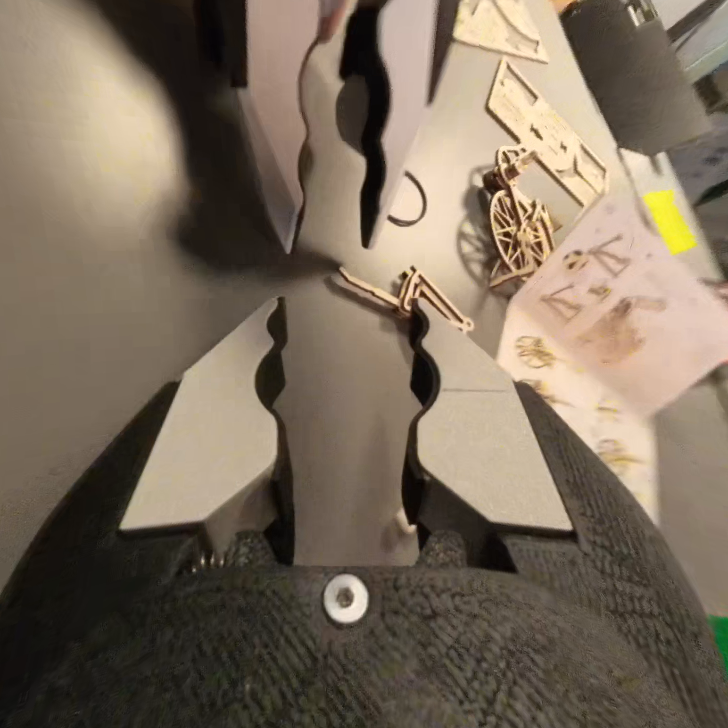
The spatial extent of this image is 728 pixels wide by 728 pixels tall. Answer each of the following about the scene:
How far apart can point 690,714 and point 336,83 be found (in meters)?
0.272

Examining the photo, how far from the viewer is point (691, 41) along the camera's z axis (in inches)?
144.63

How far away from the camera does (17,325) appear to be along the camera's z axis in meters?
0.116

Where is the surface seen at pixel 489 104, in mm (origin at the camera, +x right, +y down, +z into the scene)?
(102, -214, 300)

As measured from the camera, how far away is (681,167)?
6.192 feet

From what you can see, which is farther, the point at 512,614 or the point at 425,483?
the point at 425,483

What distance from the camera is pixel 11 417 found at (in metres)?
0.112

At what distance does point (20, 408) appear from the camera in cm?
11.3

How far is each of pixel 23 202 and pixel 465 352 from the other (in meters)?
0.155

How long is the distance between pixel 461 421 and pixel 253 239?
12.8 cm

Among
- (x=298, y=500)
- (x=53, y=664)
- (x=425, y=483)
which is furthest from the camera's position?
(x=298, y=500)

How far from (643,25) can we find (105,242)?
712 mm

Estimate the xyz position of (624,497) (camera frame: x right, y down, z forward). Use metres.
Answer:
(0.045, 0.023, 0.071)

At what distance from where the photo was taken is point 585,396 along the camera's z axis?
0.276 metres

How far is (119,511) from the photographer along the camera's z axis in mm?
65

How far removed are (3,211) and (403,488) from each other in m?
0.185

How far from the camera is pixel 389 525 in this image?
17.3 centimetres

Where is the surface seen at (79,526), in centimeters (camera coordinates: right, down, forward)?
(-4.7, 2.6, 6.3)

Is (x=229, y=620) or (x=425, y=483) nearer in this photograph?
(x=229, y=620)

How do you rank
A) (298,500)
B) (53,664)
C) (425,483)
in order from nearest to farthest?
1. (53,664)
2. (425,483)
3. (298,500)

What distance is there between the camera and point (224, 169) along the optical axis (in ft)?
0.539

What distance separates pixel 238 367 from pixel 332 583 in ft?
0.193
